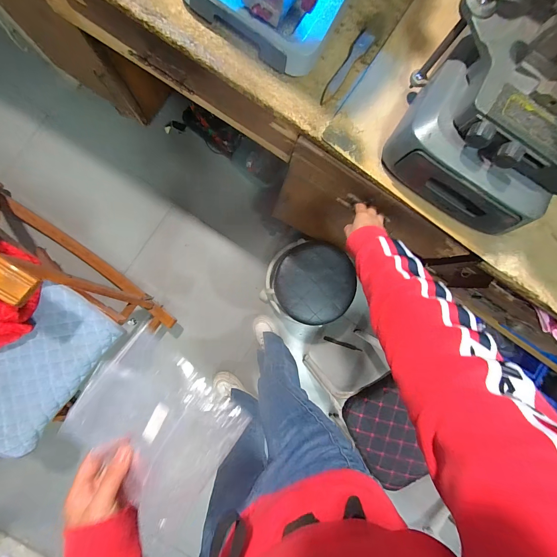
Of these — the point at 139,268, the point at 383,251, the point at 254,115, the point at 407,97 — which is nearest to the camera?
the point at 383,251

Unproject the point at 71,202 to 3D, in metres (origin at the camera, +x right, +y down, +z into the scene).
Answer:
(-1.035, -0.380, 1.425)

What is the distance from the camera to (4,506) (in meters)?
1.142

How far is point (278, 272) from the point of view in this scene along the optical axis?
967 millimetres

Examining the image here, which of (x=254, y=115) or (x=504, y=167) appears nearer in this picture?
(x=504, y=167)

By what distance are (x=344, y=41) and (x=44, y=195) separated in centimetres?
151.8

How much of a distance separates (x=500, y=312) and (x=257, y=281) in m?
0.860

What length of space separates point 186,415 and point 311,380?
3.182ft

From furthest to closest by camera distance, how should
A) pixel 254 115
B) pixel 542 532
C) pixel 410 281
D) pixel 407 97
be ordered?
1. pixel 254 115
2. pixel 407 97
3. pixel 410 281
4. pixel 542 532

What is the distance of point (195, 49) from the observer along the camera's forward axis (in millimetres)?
432

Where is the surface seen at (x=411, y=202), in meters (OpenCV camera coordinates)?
(0.214, -0.123, 0.461)

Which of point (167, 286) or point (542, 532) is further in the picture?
point (167, 286)

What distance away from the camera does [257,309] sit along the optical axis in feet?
4.134

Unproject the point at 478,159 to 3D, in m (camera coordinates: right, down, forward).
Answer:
(0.262, -0.156, 0.373)

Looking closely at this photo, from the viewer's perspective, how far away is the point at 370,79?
17.85 inches

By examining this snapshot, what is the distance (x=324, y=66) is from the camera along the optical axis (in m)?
0.448

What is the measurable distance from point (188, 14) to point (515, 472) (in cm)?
63.2

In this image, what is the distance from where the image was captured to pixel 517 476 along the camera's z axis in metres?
0.157

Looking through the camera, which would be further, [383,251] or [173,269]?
[173,269]

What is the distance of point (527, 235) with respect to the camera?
1.560ft

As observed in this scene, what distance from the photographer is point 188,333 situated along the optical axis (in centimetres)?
123.6

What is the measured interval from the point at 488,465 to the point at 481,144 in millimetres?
345

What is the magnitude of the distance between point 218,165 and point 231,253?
14.16 inches
